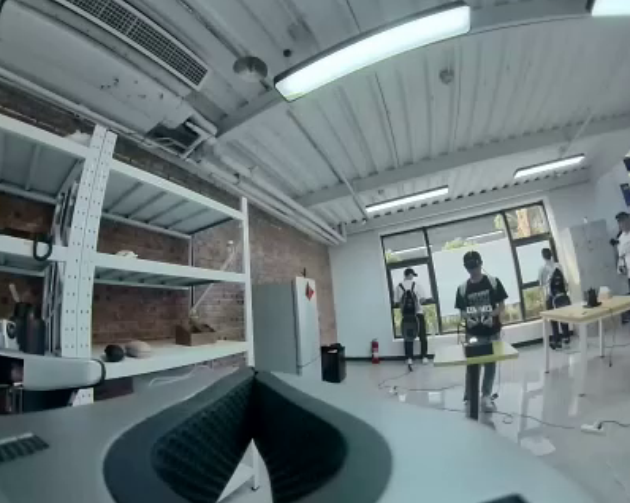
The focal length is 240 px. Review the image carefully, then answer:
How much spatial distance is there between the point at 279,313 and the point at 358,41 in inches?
85.22

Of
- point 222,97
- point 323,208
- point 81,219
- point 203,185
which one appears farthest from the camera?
point 323,208

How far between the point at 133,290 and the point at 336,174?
277.3 centimetres

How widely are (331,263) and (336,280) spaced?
0.402 m

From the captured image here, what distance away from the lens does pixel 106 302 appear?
1095mm

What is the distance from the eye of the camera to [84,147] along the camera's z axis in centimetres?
60.9

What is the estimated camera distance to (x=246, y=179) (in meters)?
2.351

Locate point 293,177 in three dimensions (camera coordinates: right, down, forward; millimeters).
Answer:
(-265, -983, 3113)

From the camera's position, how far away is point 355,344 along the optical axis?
483.4 cm

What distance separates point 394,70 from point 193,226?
6.669 feet

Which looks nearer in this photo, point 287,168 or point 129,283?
point 129,283

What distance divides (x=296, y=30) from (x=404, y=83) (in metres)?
1.053

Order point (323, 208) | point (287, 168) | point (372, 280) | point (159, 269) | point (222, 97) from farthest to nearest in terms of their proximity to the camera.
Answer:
point (372, 280) → point (323, 208) → point (287, 168) → point (222, 97) → point (159, 269)

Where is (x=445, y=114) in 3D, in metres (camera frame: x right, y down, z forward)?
(1.413, -1.394, 2.252)

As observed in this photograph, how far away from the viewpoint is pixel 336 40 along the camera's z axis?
4.444 feet

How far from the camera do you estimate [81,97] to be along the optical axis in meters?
0.884

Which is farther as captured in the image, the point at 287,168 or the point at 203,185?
the point at 287,168

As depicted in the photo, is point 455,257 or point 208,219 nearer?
point 208,219

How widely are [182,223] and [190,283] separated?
45.2cm

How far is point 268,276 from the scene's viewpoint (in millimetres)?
2908

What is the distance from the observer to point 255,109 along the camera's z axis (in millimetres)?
1693

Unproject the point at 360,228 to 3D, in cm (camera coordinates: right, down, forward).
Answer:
(97.1, -48.7, 518.9)

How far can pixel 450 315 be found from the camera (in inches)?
178.12
